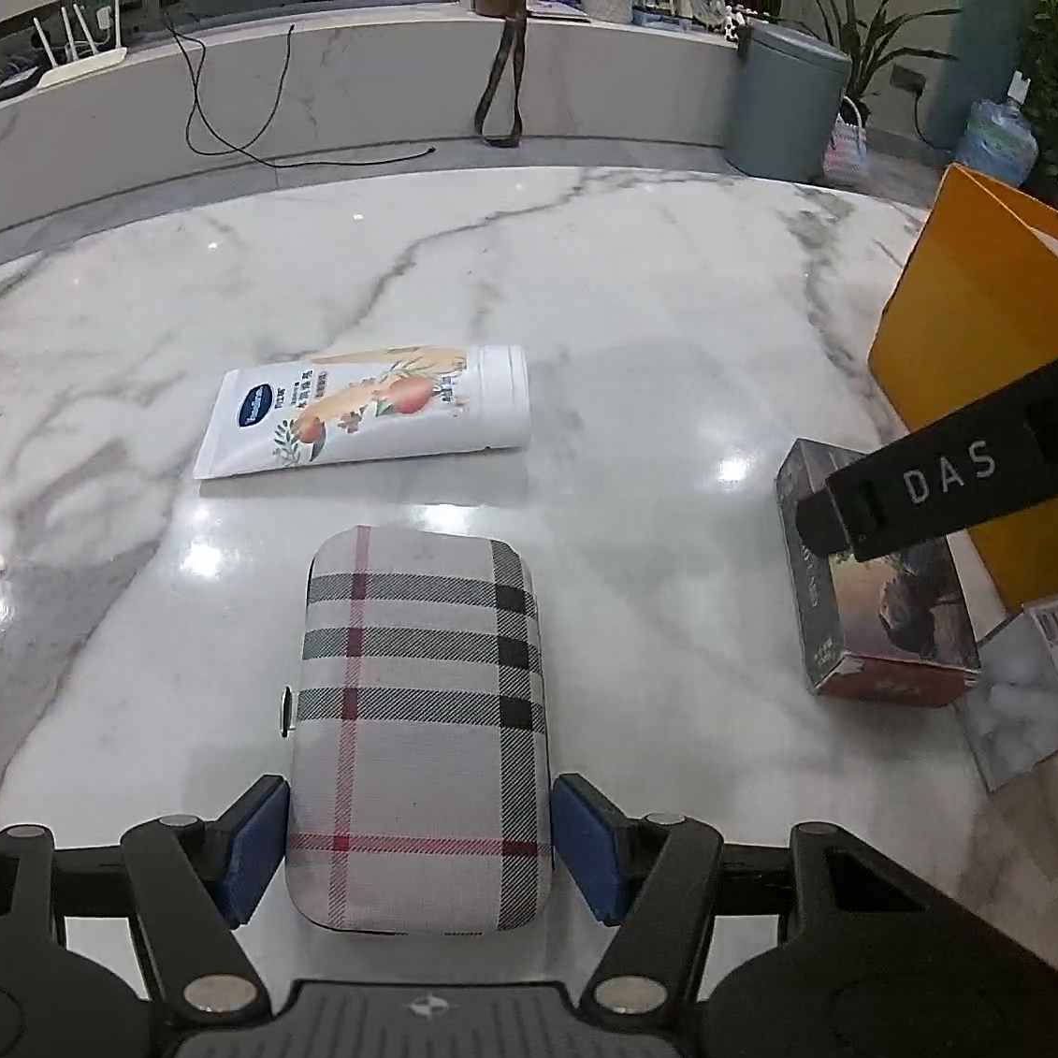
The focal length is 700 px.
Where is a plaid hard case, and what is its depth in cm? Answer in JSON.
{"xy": [422, 753], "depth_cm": 14.8}
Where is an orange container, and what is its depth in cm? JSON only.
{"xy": [983, 306], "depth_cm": 18.2}
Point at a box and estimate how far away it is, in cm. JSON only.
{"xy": [884, 627], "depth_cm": 17.0}
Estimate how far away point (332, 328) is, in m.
0.27
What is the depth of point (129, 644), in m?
0.20
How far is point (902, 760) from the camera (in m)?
0.17
